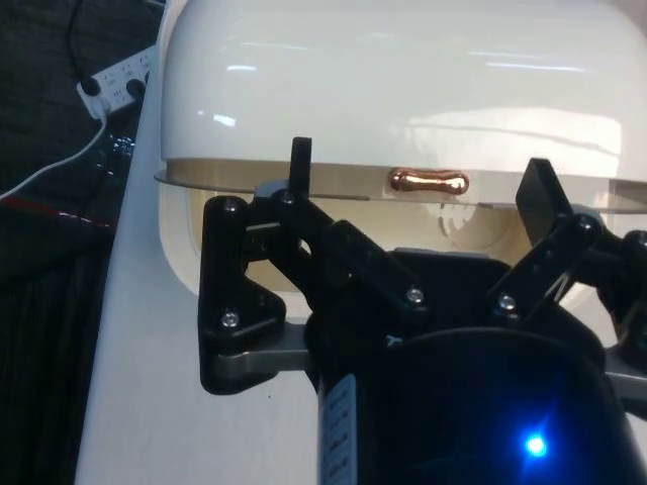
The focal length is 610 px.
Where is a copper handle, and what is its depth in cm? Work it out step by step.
Pixel: (452, 182)
Edge pixels: (388, 179), (468, 183)
Span in pixels = sqrt((468 - 388)**2 + (183 - 179)**2) = 80 px
True span ~ 4.3 cm
Distance from the camera = focal length * true span / span in pixels = 610 * 4.3 / 80 = 32.8 cm
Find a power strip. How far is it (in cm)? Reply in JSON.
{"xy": [113, 80], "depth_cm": 135.8}
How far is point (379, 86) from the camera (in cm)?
34.8
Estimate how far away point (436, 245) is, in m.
0.607
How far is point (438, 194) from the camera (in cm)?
33.7
